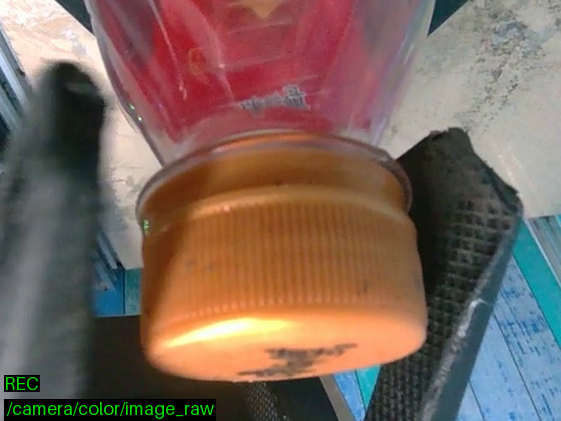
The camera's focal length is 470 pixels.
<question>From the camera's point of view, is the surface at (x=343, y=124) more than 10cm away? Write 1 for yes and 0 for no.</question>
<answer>0</answer>
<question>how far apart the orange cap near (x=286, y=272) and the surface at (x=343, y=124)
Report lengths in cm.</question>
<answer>1.9</answer>
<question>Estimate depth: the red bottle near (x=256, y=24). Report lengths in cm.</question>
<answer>5.0</answer>
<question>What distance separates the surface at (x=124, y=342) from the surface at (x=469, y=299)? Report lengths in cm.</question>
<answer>7.5</answer>
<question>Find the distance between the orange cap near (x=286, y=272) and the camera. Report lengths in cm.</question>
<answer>3.8</answer>
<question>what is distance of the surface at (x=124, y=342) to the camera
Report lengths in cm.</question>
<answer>10.2</answer>
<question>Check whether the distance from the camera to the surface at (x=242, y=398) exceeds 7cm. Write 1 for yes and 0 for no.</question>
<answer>1</answer>
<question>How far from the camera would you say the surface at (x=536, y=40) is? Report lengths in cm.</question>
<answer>43.0</answer>
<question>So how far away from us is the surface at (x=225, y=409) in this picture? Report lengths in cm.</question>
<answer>10.7</answer>
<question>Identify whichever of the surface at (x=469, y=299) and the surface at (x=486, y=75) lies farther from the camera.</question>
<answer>surface at (x=486, y=75)</answer>
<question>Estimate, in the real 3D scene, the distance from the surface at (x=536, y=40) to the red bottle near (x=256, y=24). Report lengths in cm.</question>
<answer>46.9</answer>
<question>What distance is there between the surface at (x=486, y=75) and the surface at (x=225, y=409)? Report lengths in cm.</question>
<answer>44.9</answer>
